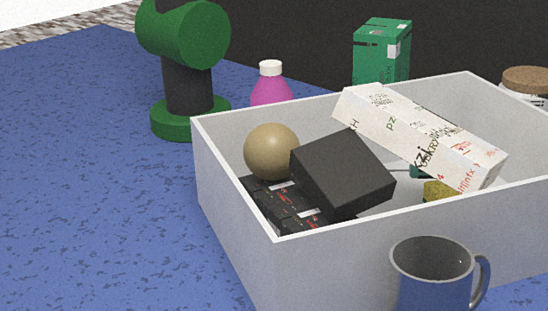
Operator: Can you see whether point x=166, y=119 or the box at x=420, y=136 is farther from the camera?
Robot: Probably point x=166, y=119.
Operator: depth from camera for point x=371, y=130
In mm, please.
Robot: Estimated at 722 millimeters.
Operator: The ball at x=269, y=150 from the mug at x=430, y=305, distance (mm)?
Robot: Close to 262 millimeters.
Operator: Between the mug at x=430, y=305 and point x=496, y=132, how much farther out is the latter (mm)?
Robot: That's about 341 millimeters.
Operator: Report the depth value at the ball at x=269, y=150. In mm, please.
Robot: It's 742 millimeters away.
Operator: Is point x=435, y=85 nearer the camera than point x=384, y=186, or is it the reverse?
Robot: It looks like point x=384, y=186 is nearer.
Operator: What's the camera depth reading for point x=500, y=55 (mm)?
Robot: That's 1263 millimeters.
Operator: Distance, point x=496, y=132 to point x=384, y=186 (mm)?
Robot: The distance is about 288 millimeters.
